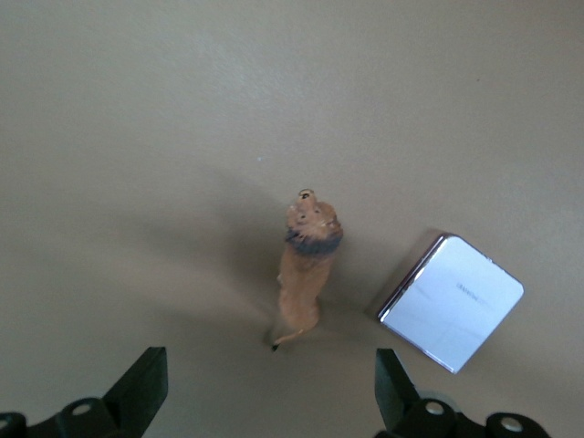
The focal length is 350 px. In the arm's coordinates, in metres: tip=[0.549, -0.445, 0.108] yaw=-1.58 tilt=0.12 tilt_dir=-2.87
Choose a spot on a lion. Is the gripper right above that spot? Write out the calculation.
Lion: pixel (306, 274)
Going straight down, the gripper lands at: (276, 270)
Error right in the picture ≈ 0.021 m
Error up in the picture ≈ 0.012 m
Picture right, in the arm's axes = (cos(yaw), sin(yaw)) = (cos(-1.58), sin(-1.58)) = (-0.009, -1.000)
Picture up, in the arm's axes = (-sin(yaw), cos(yaw)) = (1.000, -0.009)
Move = error right * picture right + error up * picture up = 0.021 * (-0.009, -1.000) + 0.012 * (1.000, -0.009) = (0.012, -0.021) m
Target = tip + move = (0.549, -0.445) + (0.012, -0.021) = (0.561, -0.466) m
Length of the move = sqrt(0.012^2 + (-0.021)^2) = 0.024 m
Lined up (within 0.02 m)? 0.024 >= 0.02, so no
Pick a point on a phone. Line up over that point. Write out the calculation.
Phone: pixel (452, 301)
Going straight down, the gripper lands at: (276, 270)
Error right in the picture ≈ 0.139 m
Error up in the picture ≈ -0.027 m
Picture right, in the arm's axes = (cos(yaw), sin(yaw)) = (cos(-1.58), sin(-1.58)) = (-0.009, -1.000)
Picture up, in the arm's axes = (-sin(yaw), cos(yaw)) = (1.000, -0.009)
Move = error right * picture right + error up * picture up = 0.139 * (-0.009, -1.000) + (-0.027) * (1.000, -0.009) = (-0.028, -0.139) m
Target = tip + move = (0.549, -0.445) + (-0.028, -0.139) = (0.521, -0.584) m
Length of the move = sqrt((-0.028)^2 + (-0.139)^2) = 0.142 m
Lined up before moving (within 0.02 m)? 0.142 >= 0.02, so no
